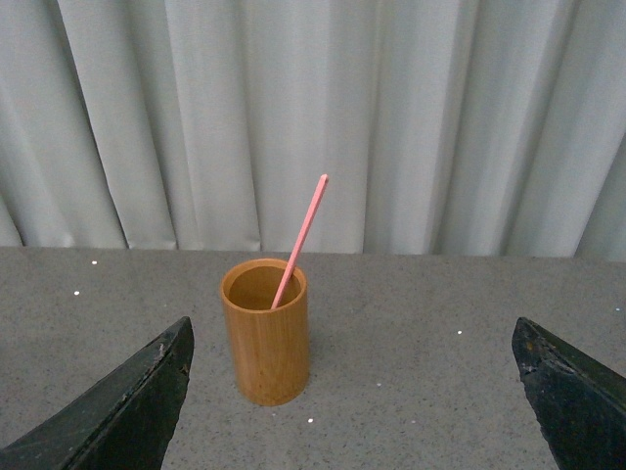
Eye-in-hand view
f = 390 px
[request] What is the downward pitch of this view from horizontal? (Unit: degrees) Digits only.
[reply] 31
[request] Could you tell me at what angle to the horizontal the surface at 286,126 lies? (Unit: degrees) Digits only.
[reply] 90
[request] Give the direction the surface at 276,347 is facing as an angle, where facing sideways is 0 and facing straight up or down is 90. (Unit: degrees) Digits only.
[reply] 0
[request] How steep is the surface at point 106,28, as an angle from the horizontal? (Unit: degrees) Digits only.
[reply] 89
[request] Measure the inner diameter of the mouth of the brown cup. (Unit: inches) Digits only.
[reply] 3
